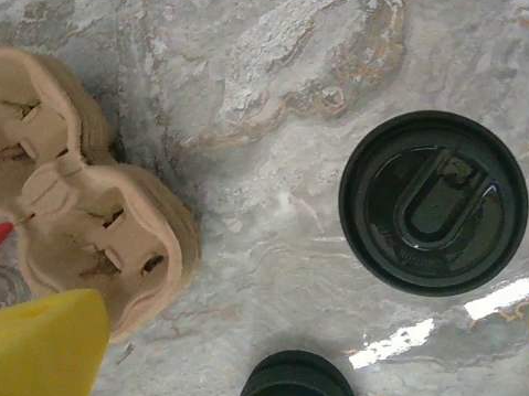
Which direction, right or left from the camera's perspective, does the loose black lid travel if someone pushes it directly toward the brown pulp cup carrier?
Answer: left
In a NumPy image array indexed as img[row, col] with row 0 at the top, is the row index of the brown pulp cup carrier larger than that of the loose black lid?
Answer: no
In a horizontally flipped copy of this image, which side of the loose black lid would the brown pulp cup carrier be on, left or right?
Answer: right
